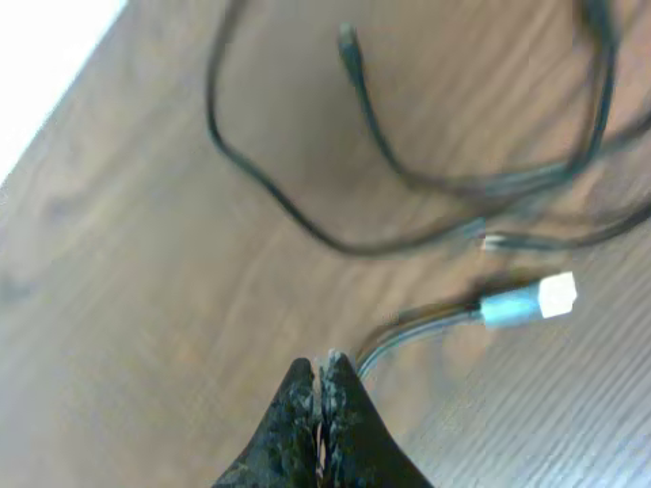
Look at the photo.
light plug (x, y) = <529, 301>
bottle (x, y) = No bottle in view
